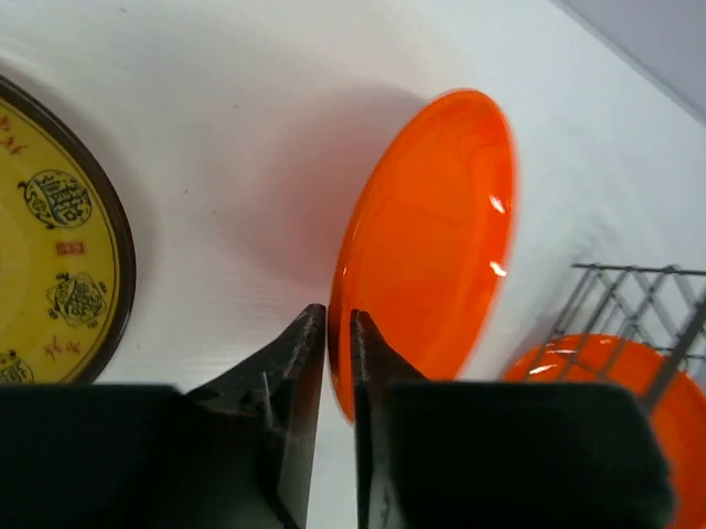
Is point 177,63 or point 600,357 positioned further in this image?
point 600,357

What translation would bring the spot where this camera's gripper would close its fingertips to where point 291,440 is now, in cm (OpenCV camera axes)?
(-0.6, 1.7, -6.4)

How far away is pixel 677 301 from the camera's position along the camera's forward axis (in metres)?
0.479

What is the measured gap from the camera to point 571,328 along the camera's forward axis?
14.54 inches

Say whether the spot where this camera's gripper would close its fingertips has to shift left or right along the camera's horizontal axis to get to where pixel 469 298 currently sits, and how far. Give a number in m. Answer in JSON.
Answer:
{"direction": "right", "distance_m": 0.072}

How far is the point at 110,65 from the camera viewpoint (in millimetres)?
161

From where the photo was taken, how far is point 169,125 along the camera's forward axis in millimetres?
177

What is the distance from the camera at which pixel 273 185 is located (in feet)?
0.677

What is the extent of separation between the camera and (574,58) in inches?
11.38

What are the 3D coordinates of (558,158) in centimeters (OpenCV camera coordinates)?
(14.8, -8.1, 30.8)

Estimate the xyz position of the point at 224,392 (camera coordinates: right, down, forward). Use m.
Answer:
(-0.022, 0.021, 0.074)

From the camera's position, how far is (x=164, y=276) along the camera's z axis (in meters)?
0.193

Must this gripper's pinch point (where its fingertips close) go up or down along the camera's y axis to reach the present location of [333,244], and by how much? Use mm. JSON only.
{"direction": "up", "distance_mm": 30}

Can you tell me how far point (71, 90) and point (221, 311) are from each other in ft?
0.362

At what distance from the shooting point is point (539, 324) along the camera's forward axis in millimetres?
350

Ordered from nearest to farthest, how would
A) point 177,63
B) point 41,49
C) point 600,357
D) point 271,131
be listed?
point 41,49, point 177,63, point 271,131, point 600,357

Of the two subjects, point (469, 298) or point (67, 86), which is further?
point (469, 298)

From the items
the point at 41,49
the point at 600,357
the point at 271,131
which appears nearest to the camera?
the point at 41,49

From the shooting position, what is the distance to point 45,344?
0.550 feet

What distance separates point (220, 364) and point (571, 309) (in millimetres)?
294

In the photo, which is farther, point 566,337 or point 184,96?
point 566,337

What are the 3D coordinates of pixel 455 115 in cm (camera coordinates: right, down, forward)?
(4.9, -7.5, 20.8)

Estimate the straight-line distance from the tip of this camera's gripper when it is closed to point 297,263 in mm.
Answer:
81

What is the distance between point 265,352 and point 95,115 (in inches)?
5.06

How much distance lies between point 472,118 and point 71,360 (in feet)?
0.699

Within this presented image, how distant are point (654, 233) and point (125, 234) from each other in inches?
17.84
